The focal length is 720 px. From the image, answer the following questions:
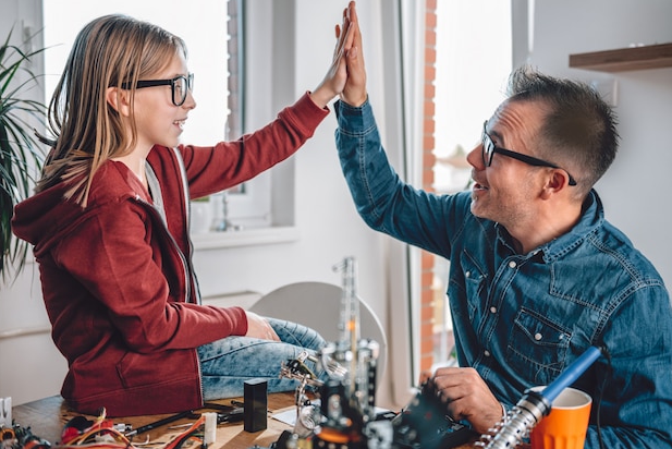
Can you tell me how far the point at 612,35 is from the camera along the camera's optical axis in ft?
6.81

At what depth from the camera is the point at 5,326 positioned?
2.05 meters

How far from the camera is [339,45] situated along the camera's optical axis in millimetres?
1721

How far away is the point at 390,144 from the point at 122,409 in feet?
6.24

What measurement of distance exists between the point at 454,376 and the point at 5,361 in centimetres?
145

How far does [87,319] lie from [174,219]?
322 mm

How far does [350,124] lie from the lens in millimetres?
1694

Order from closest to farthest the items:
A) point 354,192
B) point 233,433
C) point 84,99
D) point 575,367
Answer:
point 575,367
point 233,433
point 84,99
point 354,192

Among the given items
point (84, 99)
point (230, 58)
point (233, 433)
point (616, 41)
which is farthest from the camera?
point (230, 58)

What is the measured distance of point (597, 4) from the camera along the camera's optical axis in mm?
2106

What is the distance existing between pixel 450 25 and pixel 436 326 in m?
1.29

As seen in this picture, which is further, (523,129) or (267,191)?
(267,191)

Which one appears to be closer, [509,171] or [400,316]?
[509,171]

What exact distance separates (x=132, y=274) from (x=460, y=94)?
194cm

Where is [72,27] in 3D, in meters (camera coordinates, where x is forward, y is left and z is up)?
(2.22, 0.82, 0.61)

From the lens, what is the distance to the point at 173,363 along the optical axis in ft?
4.28

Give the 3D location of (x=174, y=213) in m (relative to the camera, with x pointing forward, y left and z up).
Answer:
(1.55, 0.35, 0.02)

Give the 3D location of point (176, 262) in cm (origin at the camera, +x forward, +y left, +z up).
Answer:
(139, 31, -7)

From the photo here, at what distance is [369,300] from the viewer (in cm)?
298

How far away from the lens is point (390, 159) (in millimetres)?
2949

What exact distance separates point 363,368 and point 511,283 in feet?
2.26

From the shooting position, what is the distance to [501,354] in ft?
4.56

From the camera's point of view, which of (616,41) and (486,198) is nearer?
(486,198)
